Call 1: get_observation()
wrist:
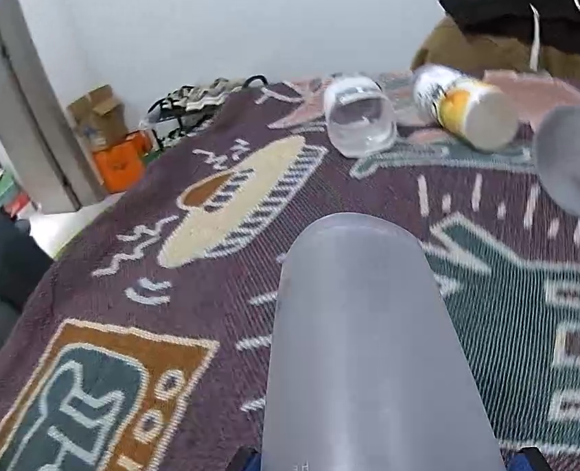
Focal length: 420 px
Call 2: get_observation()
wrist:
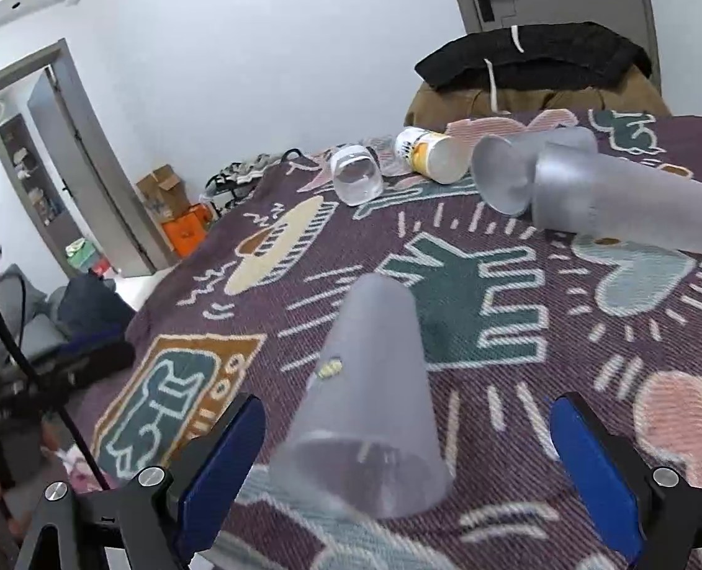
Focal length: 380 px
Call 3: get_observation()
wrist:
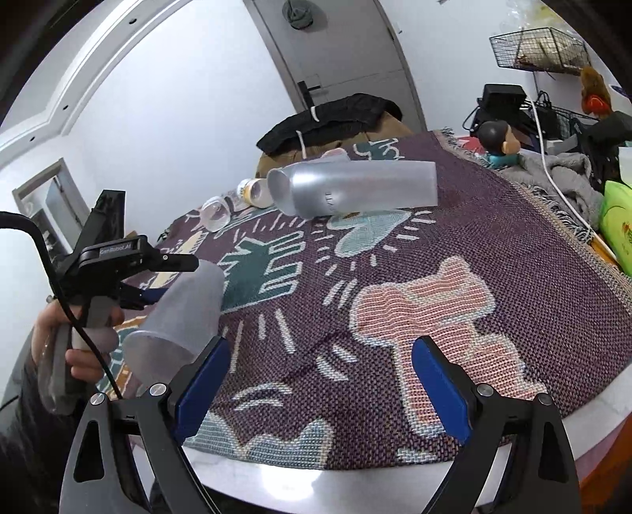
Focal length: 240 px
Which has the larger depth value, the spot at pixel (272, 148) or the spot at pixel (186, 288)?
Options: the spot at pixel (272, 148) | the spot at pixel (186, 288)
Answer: the spot at pixel (272, 148)
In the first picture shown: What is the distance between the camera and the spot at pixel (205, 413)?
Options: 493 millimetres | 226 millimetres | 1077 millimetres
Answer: 226 millimetres
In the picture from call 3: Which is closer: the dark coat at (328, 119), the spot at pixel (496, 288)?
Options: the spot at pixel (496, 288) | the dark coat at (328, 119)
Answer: the spot at pixel (496, 288)
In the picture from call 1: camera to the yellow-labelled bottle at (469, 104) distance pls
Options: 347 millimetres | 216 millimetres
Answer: 347 millimetres
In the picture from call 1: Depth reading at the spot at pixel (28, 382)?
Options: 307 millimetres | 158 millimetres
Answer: 307 millimetres
